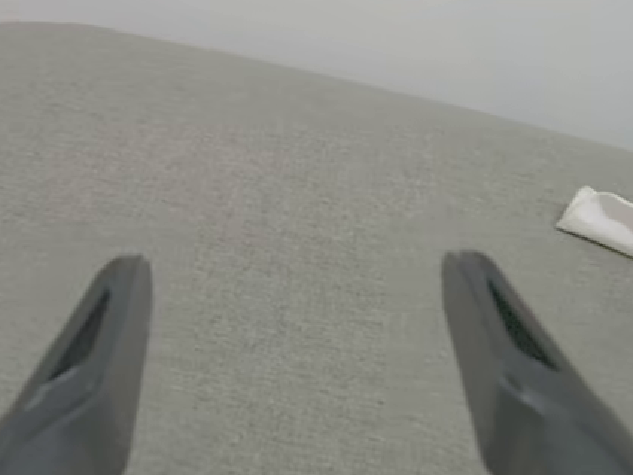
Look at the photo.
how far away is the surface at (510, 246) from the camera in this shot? about 32.5 cm
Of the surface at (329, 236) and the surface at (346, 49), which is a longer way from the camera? the surface at (346, 49)
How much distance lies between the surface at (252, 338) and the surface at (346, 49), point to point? about 38.9 cm
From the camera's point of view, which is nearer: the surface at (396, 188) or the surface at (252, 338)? the surface at (252, 338)
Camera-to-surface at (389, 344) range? about 27.8 cm
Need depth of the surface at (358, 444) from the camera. about 24.8 cm
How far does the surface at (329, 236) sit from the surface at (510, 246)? about 8.0 cm
